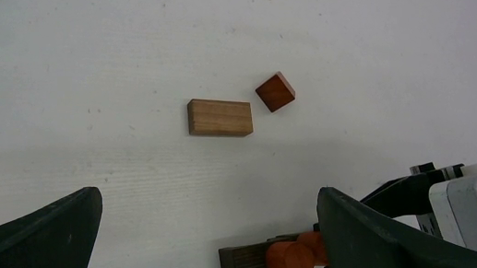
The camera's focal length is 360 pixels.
Prompt: How should I move, left or right, to get my gripper in line with the reddish-brown wedge block at (276,92)?
Response: Pretty sure it's right.

Prompt: The reddish-brown wedge block at (276,92): how far in front of the fingers, along the direction the hand points? (Unit: metres) No need to be exact.
Response: Approx. 0.21 meters.

Prompt: Straight-line distance, gripper fingertips to the light brown rectangular wood block at (212,118)? (Unit: metres) No need to be exact.
Response: Around 0.19 meters, I'd say.

